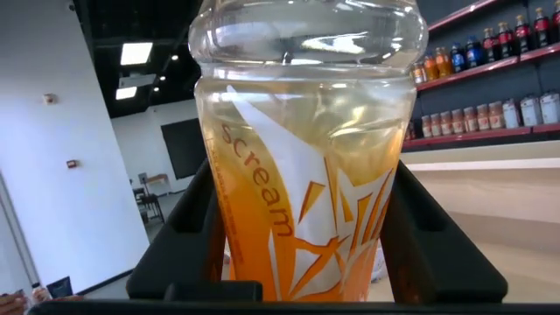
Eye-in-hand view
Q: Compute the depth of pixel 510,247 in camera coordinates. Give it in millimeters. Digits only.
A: 580
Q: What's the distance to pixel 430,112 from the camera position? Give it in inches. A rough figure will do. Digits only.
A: 92
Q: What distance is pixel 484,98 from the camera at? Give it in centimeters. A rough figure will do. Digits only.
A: 203
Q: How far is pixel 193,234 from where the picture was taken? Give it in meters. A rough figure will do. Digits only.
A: 0.08
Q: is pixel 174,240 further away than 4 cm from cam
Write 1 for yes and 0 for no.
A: 1
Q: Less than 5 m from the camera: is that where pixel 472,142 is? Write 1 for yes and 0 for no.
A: 1
